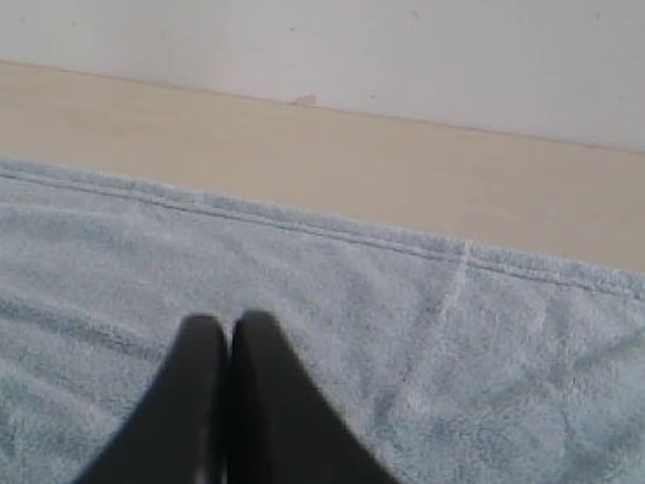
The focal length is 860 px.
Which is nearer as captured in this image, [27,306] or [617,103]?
[27,306]

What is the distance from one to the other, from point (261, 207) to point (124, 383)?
18.1 cm

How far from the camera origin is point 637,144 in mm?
659

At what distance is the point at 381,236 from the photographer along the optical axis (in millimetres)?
535

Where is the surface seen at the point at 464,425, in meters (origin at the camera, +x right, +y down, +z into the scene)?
(0.061, 0.080, 0.401)

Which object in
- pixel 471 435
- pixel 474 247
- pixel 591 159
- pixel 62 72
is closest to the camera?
pixel 471 435

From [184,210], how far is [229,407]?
466 millimetres

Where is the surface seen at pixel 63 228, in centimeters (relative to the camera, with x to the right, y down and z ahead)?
(-16.2, -0.8, 53.1)

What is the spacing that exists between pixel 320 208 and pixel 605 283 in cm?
17.4

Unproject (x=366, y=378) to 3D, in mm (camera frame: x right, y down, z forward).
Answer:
(20, 64, 424)

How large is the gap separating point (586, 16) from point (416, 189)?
0.174 metres

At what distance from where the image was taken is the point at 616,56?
628mm

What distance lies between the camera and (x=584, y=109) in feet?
2.150

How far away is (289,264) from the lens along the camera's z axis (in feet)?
1.660

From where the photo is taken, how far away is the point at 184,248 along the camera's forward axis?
1.697ft

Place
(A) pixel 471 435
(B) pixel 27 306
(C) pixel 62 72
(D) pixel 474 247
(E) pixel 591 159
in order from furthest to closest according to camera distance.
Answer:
(C) pixel 62 72 → (E) pixel 591 159 → (D) pixel 474 247 → (B) pixel 27 306 → (A) pixel 471 435

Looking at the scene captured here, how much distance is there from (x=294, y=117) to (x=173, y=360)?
60.5 cm

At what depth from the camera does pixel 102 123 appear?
0.671 meters

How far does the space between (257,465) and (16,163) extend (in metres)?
0.567

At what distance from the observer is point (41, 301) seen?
0.467 m

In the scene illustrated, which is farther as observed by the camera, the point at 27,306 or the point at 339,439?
the point at 27,306

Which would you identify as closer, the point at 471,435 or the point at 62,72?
the point at 471,435

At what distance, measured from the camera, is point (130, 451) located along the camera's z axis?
0.082 metres
